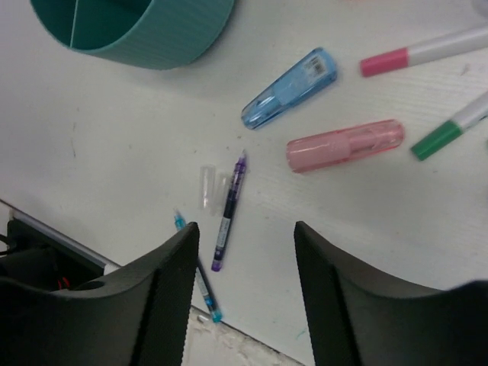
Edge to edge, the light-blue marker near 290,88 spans 25 mm.
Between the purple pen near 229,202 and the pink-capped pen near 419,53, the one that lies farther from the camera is the purple pen.
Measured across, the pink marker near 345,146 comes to 24 mm.
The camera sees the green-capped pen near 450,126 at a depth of 193 mm.
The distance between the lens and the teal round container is 203 mm.
